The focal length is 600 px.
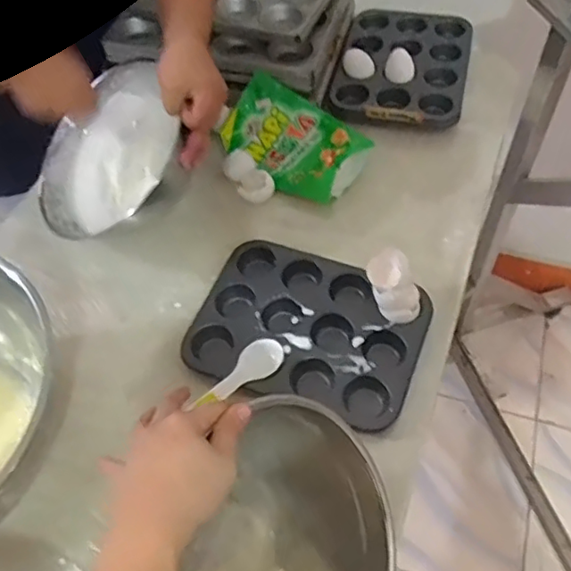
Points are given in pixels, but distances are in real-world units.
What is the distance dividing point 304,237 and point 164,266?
0.19 m

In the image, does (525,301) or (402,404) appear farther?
(525,301)

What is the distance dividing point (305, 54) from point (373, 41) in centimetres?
14.5

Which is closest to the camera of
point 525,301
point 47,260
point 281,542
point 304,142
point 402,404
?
point 281,542

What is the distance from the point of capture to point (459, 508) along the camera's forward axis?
48.96 inches

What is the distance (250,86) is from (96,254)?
0.32m

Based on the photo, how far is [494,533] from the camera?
4.048ft

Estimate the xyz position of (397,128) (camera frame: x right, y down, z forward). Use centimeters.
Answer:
(16.2, -22.7, 87.2)

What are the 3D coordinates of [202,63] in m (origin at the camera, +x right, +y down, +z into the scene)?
(-0.091, -0.245, 0.664)

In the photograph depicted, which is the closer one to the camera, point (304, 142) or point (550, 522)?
point (304, 142)

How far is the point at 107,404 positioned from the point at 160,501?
36.9cm

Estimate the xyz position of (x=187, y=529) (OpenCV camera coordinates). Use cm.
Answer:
(-5.6, 13.9, 34.3)

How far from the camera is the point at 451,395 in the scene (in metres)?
1.34

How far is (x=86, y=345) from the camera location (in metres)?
0.71

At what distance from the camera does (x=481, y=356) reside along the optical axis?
4.409 feet

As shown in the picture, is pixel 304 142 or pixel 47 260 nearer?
pixel 47 260

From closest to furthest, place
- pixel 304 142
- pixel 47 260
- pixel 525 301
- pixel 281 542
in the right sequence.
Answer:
pixel 281 542 → pixel 47 260 → pixel 304 142 → pixel 525 301

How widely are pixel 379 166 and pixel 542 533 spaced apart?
871 mm

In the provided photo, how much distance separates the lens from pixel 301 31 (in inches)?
32.37

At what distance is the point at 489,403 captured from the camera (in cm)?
131.3

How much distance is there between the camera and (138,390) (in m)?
0.69

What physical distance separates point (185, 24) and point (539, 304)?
3.465ft

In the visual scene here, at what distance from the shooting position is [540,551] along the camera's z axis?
1.20m
